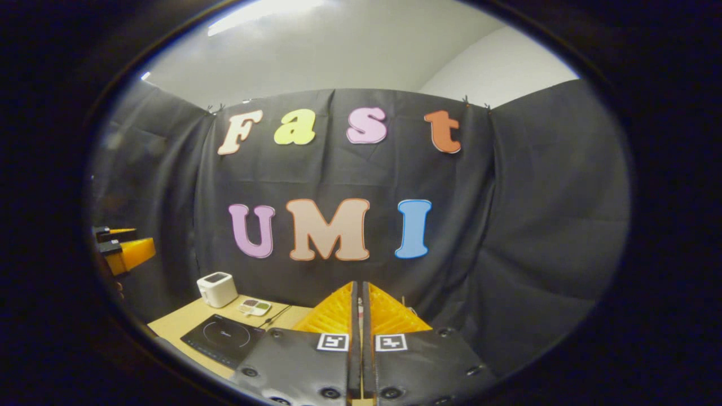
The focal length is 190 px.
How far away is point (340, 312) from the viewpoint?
0.092 meters

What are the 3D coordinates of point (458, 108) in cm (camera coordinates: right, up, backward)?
(64.1, 74.4, -90.9)

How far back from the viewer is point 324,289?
0.804m

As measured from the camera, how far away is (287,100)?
82.9 centimetres

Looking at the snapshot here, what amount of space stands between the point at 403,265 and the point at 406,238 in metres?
0.158

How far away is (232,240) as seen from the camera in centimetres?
77.2

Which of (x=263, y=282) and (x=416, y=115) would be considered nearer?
(x=263, y=282)

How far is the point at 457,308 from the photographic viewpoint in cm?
81.2

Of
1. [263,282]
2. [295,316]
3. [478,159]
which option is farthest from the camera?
[478,159]

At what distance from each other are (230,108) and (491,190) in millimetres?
1786

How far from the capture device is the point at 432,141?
0.861 metres

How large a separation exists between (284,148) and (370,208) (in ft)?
1.793

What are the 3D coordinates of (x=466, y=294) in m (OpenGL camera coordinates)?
(0.619, -0.584, -0.830)

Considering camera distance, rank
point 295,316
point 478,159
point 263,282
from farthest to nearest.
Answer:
point 478,159 → point 263,282 → point 295,316

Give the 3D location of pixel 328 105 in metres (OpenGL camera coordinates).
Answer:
(-0.187, 0.642, -0.844)

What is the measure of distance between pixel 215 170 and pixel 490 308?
1778 mm

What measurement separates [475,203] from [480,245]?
0.279m

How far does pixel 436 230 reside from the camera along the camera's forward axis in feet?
2.791

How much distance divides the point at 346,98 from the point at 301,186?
635 mm

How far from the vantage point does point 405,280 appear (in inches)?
32.99

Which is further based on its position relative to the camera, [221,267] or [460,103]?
[460,103]

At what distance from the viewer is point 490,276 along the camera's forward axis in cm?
73.3

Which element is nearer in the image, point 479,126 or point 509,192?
point 509,192
